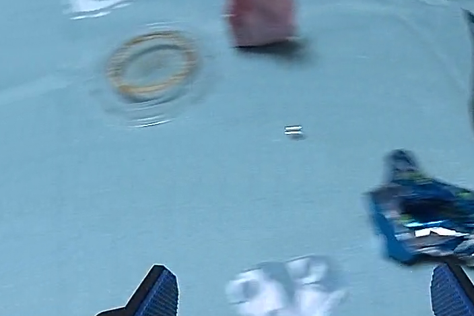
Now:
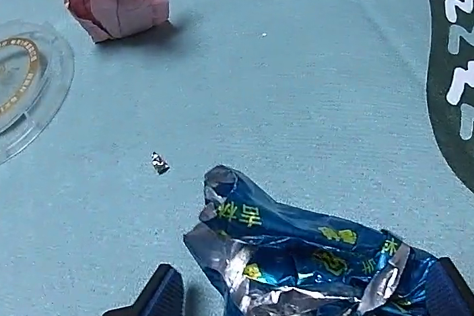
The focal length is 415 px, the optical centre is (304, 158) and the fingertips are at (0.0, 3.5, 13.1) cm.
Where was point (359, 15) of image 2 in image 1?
[427, 50]
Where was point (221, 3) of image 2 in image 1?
[329, 31]
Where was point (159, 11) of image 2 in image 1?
[289, 31]
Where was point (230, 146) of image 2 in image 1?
[348, 129]
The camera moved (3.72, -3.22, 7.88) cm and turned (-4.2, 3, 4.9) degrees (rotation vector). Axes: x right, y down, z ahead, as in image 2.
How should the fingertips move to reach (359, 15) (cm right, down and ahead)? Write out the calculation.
In image 1: (427, 50)
Lens distortion: too large to triangulate
Depth by eye ≈ 19.8 cm
Right of the camera ≈ 2.8 cm
Down from the camera ≈ -7.2 cm
From the fingertips = (right, down, depth) - fingertips = (2.8, -7.2, 19.8) - (0.0, 3.5, 13.1) = (2.8, -10.7, 6.7) cm
Would closing now pinch that exact spot? no
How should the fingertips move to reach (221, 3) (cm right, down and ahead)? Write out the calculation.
In image 1: (329, 31)
Lens distortion: too large to triangulate
Depth by eye ≈ 19.9 cm
Right of the camera ≈ -4.3 cm
Down from the camera ≈ -7.9 cm
From the fingertips = (right, down, depth) - fingertips = (-4.3, -7.9, 19.9) - (0.0, 3.5, 13.1) = (-4.3, -11.4, 6.8) cm
Would closing now pinch that exact spot? no
